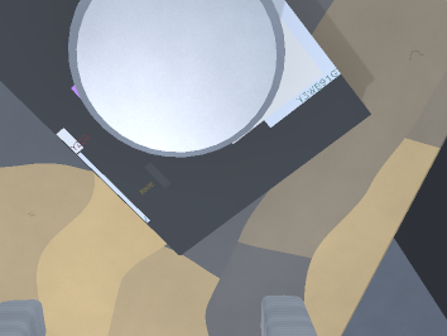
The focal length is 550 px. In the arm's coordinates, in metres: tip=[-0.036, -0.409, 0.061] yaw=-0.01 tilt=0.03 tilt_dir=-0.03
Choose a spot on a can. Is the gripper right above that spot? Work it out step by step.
Can: at (176, 50)
Where the gripper would land: (173, 91)
Gap right in the image ≈ 0.002 m
Gap up in the image ≈ 0.017 m
Image right, in the arm's axes = (cos(yaw), sin(yaw)) = (cos(-0.01), sin(-0.01)) = (1.000, -0.010)
Image up, in the arm's axes = (-sin(yaw), cos(yaw)) = (0.010, 1.000)
Move = gap right × image right + gap up × image up = 0.002 × (1.000, -0.010) + 0.017 × (0.010, 1.000) = (0.002, 0.017) m
New position = tip + move = (-0.036, -0.409) + (0.002, 0.017) = (-0.034, -0.392) m
Length of the move = √(0.002² + 0.017²) = 0.017 m
Lined up (within 0.02 m)? 0.017 < 0.02, so yes
